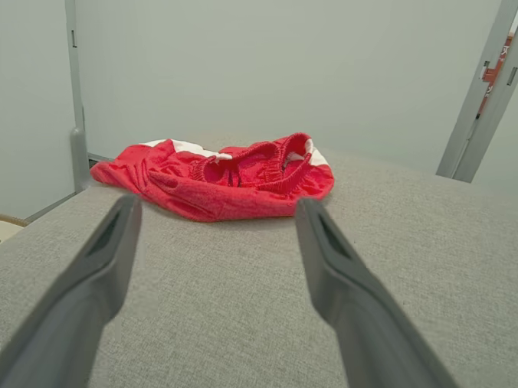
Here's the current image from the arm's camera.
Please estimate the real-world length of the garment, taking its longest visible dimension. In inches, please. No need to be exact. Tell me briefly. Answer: 10 inches end to end.
